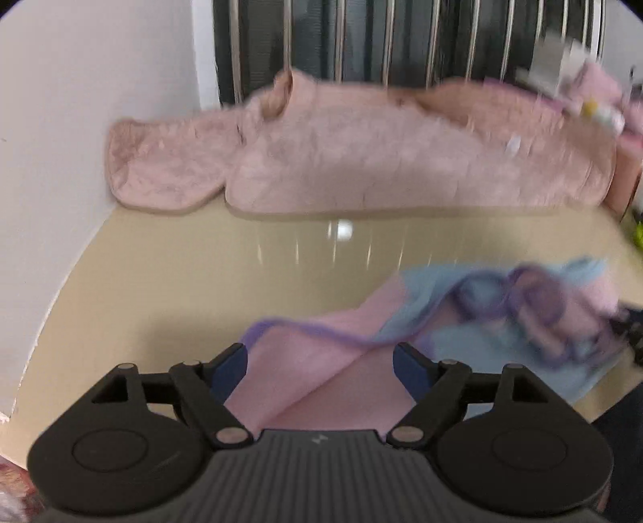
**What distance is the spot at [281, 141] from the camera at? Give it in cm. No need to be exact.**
45 cm.

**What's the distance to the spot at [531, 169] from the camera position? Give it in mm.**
438 mm.

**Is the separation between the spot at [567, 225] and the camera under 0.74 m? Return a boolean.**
True

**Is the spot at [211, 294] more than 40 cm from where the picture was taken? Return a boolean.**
False

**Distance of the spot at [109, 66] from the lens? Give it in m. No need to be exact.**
0.27 m.

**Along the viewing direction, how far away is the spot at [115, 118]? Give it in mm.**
324 mm.

